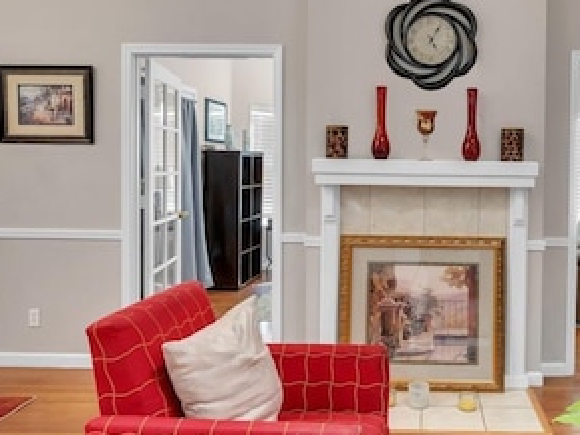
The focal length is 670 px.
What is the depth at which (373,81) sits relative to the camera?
3786 mm

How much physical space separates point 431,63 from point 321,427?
2.55 metres

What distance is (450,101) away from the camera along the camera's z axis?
3.69m

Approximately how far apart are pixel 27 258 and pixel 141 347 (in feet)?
9.51

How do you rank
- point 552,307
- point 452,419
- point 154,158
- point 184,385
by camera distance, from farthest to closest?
point 154,158 > point 552,307 > point 452,419 > point 184,385

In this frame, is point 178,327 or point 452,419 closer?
point 178,327

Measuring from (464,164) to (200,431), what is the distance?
2.30 metres

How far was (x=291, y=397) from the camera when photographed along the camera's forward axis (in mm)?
2359

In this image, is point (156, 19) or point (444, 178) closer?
point (444, 178)

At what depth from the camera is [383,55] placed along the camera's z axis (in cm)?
376

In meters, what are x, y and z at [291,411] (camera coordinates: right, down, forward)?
(0.02, 0.65, 2.35)

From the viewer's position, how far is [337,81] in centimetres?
383

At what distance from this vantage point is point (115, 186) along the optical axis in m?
4.42

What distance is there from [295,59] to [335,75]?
408mm

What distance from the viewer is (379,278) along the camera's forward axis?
380cm

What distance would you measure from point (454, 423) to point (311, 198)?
1.50 m

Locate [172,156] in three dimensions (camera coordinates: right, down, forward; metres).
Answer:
(-0.82, -0.45, 5.10)

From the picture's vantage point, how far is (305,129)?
13.5ft

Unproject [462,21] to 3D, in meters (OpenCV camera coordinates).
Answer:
(0.96, -1.10, 3.62)

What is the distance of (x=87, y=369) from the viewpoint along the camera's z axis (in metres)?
4.50

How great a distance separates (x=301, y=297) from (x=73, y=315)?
1428 millimetres

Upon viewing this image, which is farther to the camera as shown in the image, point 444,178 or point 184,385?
point 444,178

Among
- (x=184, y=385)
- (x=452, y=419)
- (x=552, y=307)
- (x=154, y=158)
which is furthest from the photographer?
(x=154, y=158)
